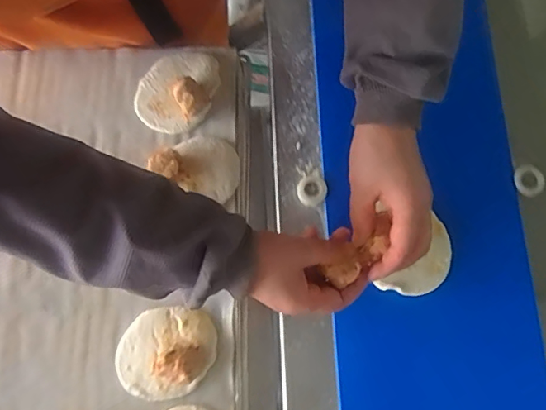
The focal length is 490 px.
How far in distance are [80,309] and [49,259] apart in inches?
6.61

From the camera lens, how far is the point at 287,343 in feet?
1.578

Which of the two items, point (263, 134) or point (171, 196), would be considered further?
point (263, 134)

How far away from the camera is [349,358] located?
1.679 ft

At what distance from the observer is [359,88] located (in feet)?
1.332

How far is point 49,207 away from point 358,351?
33.8cm

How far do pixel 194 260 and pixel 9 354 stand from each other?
0.271 metres

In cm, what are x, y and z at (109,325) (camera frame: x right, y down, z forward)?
(-17.2, 12.6, 50.9)

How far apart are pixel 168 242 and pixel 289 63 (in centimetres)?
29.7

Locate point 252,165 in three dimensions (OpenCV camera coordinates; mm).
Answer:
(-23, -44, 543)

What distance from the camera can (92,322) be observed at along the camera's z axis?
1.668ft

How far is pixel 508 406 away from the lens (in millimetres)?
465

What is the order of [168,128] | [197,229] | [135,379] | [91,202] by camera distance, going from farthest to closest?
[168,128] > [135,379] > [197,229] > [91,202]

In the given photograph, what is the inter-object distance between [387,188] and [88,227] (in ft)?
0.791

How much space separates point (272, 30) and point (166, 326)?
359mm

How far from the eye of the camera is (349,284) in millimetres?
431

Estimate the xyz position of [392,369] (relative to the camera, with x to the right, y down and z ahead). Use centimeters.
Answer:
(12.4, 16.9, 51.0)

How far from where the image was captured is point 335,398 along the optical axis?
18.43 inches

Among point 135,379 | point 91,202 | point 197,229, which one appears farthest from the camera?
point 135,379

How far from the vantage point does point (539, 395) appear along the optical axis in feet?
1.507

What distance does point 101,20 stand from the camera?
514 millimetres

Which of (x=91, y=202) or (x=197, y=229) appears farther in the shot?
(x=197, y=229)

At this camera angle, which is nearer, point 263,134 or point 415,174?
point 415,174
